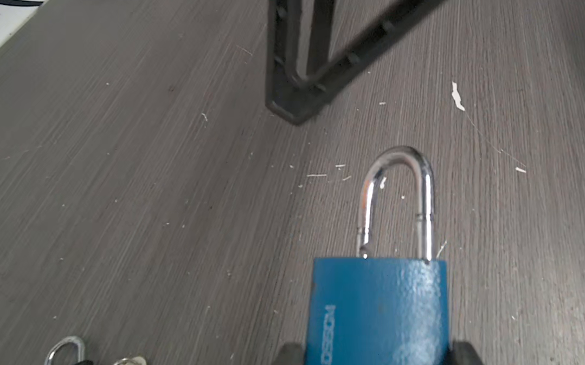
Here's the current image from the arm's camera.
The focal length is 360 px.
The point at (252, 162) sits 14 inches from the camera.
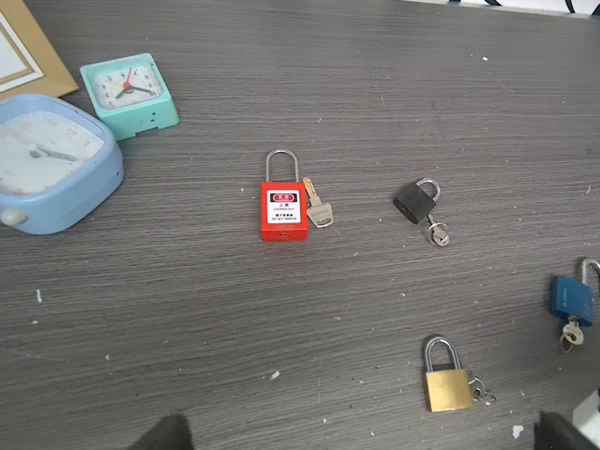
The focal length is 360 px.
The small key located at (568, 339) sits 11 inches from the camera.
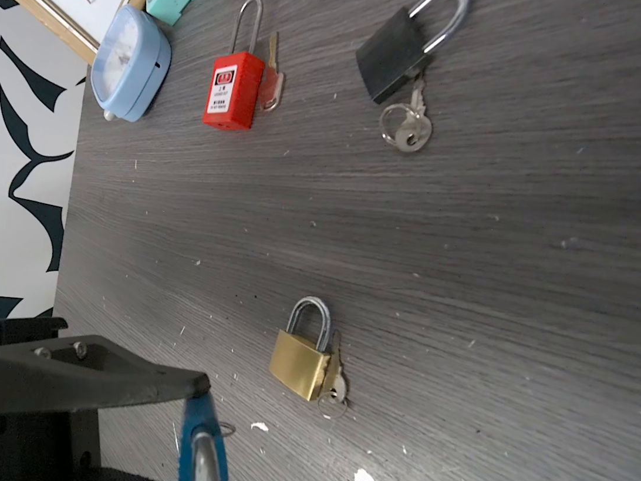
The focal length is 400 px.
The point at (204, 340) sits 12 inches from the camera.
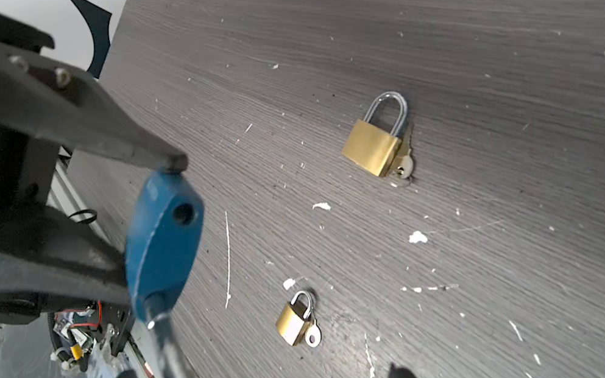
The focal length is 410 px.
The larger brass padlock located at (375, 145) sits 11 inches from the camera.
